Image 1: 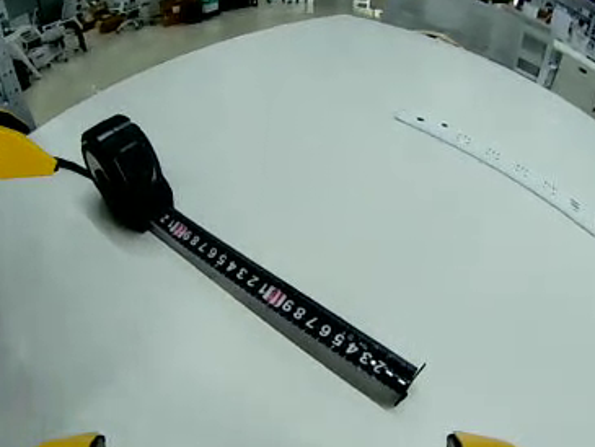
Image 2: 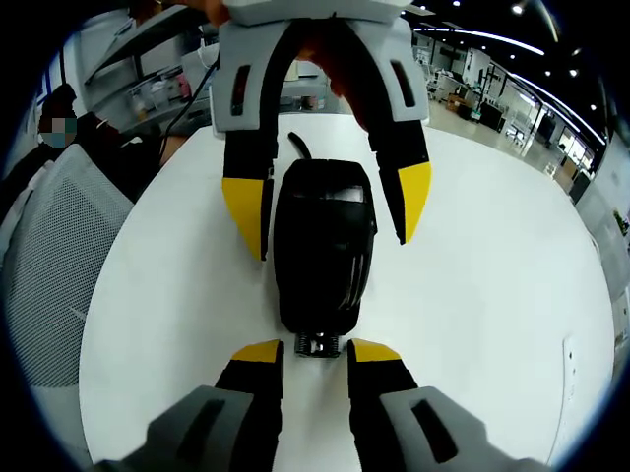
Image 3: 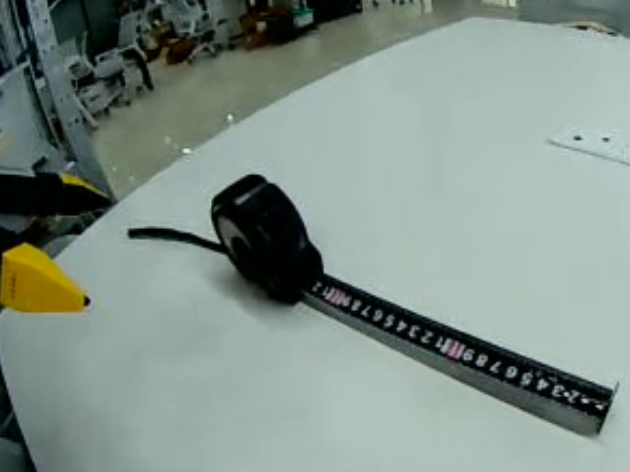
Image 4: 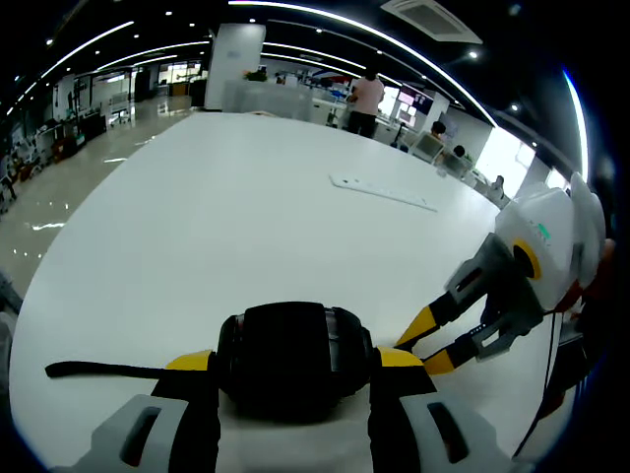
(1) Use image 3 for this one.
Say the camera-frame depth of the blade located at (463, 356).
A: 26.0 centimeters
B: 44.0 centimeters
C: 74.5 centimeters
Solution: A
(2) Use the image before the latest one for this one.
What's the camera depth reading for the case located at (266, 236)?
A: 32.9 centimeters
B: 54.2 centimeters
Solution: A
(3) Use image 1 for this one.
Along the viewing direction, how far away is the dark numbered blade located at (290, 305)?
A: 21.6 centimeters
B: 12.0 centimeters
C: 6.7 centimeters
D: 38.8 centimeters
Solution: A
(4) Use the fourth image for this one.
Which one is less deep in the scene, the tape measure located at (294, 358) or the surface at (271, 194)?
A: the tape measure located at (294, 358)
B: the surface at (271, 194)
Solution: A
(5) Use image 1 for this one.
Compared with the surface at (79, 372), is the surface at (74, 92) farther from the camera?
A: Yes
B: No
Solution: A
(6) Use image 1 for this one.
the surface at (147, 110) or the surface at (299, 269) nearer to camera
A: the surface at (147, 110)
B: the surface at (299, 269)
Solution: B
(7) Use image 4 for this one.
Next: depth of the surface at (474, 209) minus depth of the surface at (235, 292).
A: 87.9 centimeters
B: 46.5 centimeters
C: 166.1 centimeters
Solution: B
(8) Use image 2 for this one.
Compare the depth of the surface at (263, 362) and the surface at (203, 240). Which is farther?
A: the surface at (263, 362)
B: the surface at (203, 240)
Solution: B
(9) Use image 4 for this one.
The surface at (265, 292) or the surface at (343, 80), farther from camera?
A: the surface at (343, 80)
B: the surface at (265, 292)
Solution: A
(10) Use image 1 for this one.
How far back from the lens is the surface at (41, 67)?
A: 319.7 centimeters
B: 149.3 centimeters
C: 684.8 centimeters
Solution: A
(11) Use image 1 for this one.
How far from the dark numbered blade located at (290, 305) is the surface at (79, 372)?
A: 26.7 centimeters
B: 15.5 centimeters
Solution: B
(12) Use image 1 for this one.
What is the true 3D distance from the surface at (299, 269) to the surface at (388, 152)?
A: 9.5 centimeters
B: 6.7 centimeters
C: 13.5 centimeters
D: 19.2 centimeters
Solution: D
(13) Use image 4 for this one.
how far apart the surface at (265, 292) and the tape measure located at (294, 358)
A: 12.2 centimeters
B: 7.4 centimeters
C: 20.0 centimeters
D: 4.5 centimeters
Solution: A
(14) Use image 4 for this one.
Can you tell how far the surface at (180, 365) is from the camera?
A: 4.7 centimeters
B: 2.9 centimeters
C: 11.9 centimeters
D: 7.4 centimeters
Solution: D
